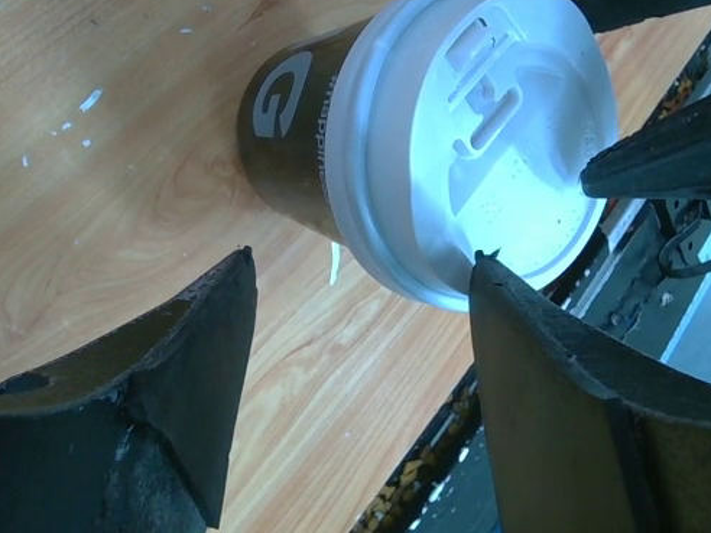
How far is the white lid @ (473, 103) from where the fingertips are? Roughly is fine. About 5 cm.
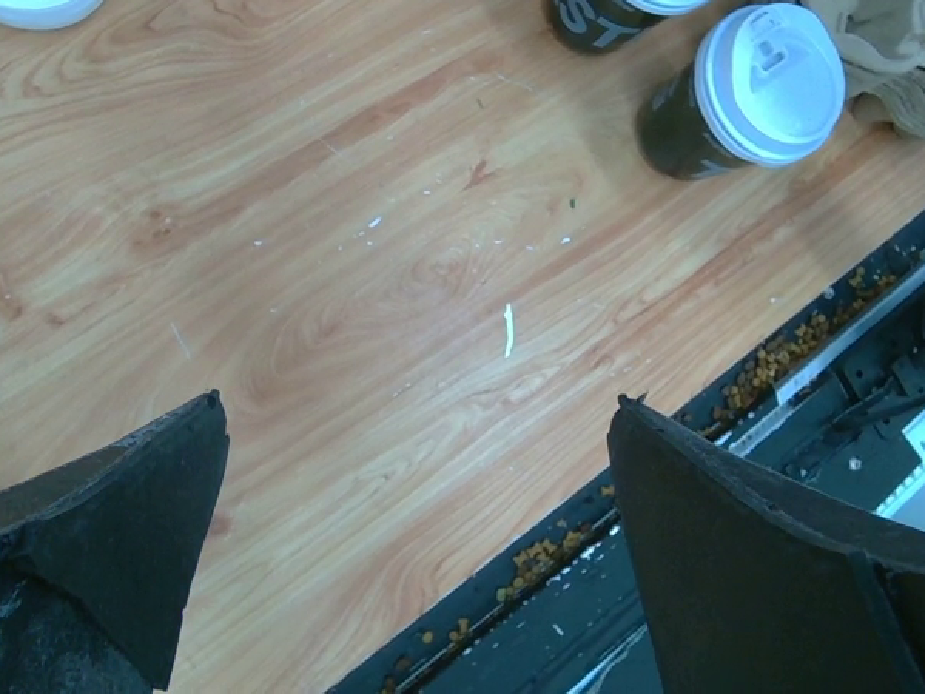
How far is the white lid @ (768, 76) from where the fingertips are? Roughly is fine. About 32 cm.
